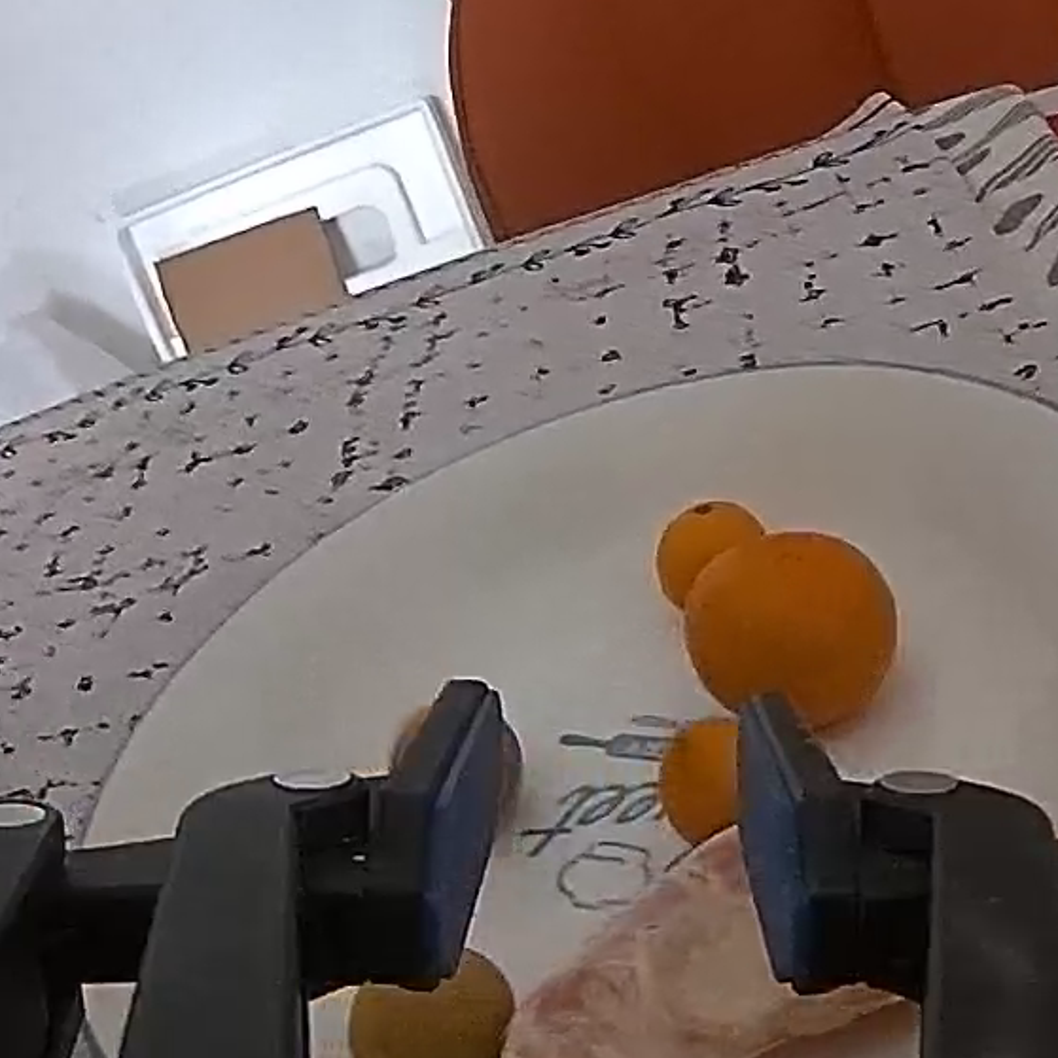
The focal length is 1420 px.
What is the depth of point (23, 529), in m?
0.484
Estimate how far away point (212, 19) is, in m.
1.730
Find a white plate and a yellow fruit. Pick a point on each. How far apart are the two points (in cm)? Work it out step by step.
White plate: at (1049, 597), depth ≈ 24.2 cm
Yellow fruit: at (786, 614), depth ≈ 24.8 cm
Gap in the image plane ≈ 4.7 cm
Depth gap = 24.8 - 24.2 = 0.6 cm
Distance = √(gap in the image plane² + depth gap²) = √(4.7² + 0.6²) = 4.7 cm
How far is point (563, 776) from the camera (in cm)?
27.4
